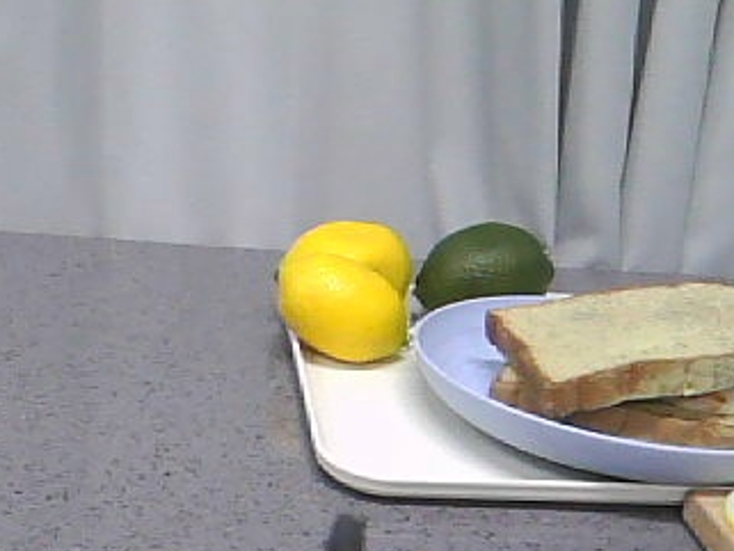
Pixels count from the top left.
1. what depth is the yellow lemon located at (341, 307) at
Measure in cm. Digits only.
62.2
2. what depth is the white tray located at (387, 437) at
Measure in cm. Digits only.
57.3
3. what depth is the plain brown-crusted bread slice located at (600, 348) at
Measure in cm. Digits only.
55.6
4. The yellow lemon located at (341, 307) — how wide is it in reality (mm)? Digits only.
71
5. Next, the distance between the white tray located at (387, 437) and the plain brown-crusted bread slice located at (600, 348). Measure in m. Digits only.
0.115
